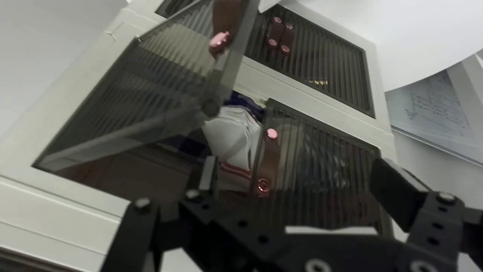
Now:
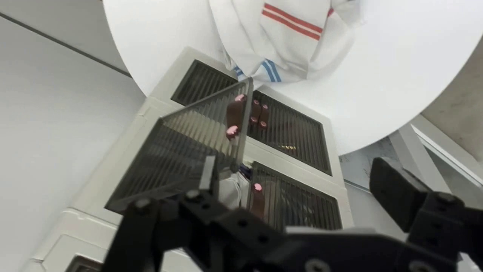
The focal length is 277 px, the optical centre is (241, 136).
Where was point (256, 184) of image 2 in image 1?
[269, 129]
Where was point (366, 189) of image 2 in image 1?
[409, 134]
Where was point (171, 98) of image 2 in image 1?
[156, 11]
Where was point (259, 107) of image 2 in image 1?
[280, 27]
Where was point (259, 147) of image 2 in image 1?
[278, 80]
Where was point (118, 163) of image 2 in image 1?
[67, 99]
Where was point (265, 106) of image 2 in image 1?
[289, 26]
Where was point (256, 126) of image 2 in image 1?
[276, 52]
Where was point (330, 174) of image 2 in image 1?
[373, 116]
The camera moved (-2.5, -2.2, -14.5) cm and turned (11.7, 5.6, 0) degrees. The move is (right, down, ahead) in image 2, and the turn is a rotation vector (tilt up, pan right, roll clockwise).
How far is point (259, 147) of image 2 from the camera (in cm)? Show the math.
Same point in image 1: (278, 80)
Lens distortion: small
With the camera's turn undone = (278, 80) rotated by (-11.7, -5.6, 0) degrees = (250, 138)
Disparity in x = 250 − 259 = -9 px, too small to triangulate
Depth ≈ 57.9 cm
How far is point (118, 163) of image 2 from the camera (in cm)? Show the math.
Same point in image 1: (67, 99)
Lens distortion: small
With the camera's turn undone = (67, 99) rotated by (-11.7, -5.6, 0) degrees = (28, 155)
Disparity in x = 28 − 118 = -90 px
Pixels from centre = 28 − 241 = -213 px
Depth = (focal length × move right − pixels from centre × move ahead) ÷ disparity = (277 × (-2.5) − (-213) × (-14.5)) ÷ (-90) = (-692.5 − 3088.5) ÷ (-90) = -3781 ÷ (-90) = 42.0 cm
